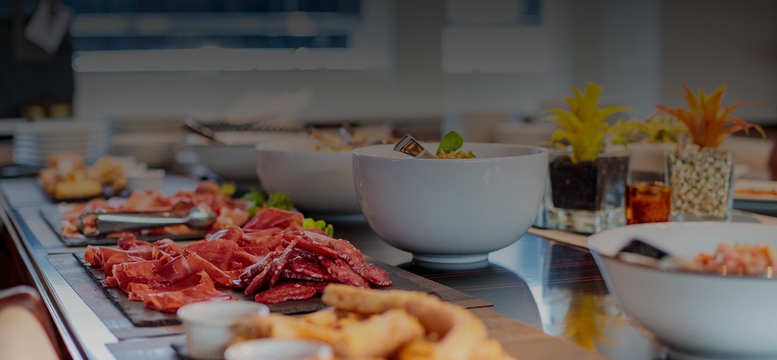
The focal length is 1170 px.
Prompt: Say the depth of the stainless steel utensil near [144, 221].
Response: Looks like 172.3 centimeters.

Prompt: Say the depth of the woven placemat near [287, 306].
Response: Looks like 128.4 centimeters.

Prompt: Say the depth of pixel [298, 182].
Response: Looks like 191.3 centimeters.

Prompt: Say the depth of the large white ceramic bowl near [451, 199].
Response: Looks like 146.9 centimeters.

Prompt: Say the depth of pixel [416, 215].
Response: Looks like 148.4 centimeters.

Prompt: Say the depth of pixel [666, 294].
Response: Looks like 108.5 centimeters.

